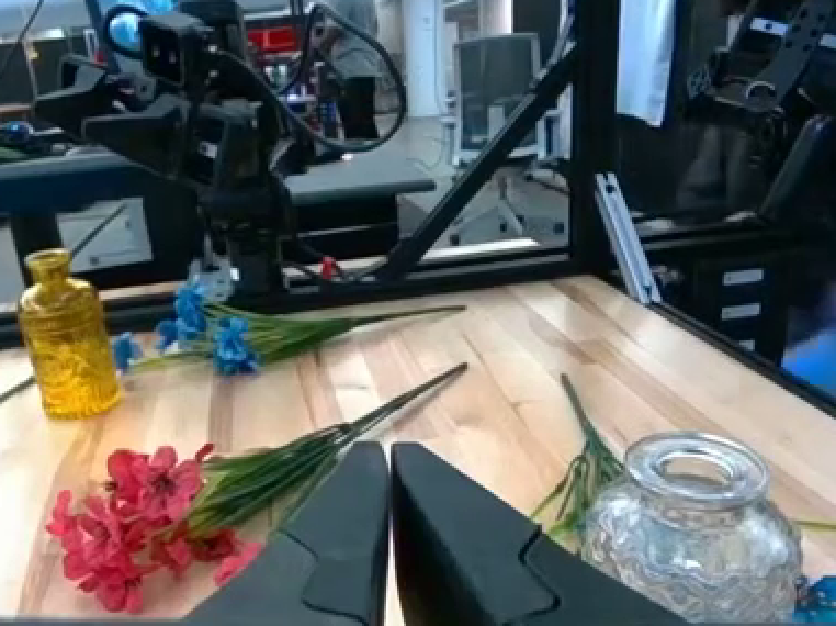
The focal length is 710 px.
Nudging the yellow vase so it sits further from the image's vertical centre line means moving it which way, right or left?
Left

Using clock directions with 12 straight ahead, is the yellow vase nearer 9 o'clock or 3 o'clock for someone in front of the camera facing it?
3 o'clock

